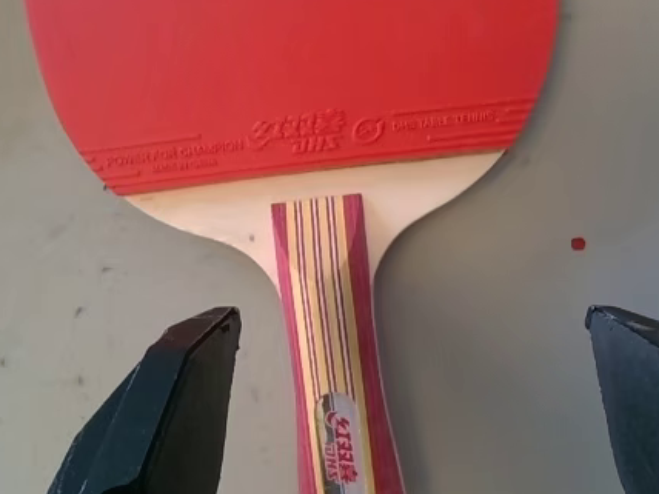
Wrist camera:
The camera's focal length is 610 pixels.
depth reading for the spot at pixel (612,363)	10.9 centimeters.
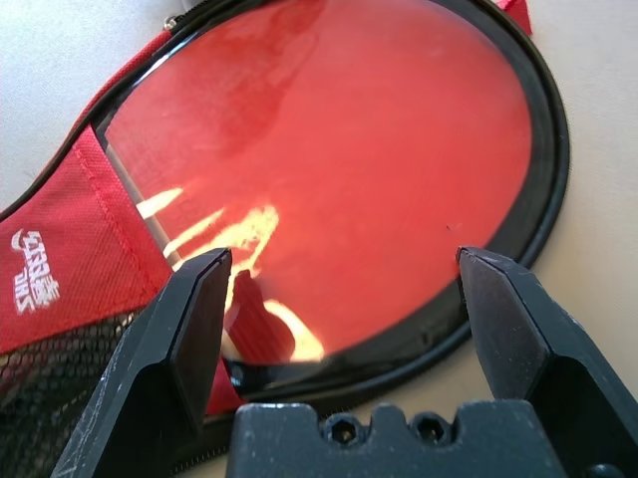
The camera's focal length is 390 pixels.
depth reading for the spot at pixel (102,146)	15.2 centimeters.
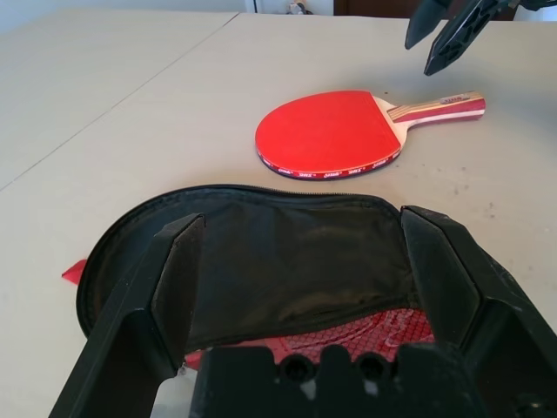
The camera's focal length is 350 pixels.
depth reading for the spot at pixel (364,380)	5.7 centimeters.
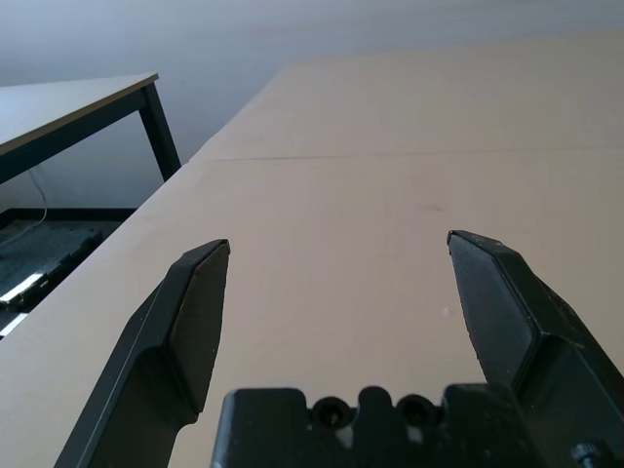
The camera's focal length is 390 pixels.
depth reading for the spot at pixel (549,317)	8.0 centimeters.
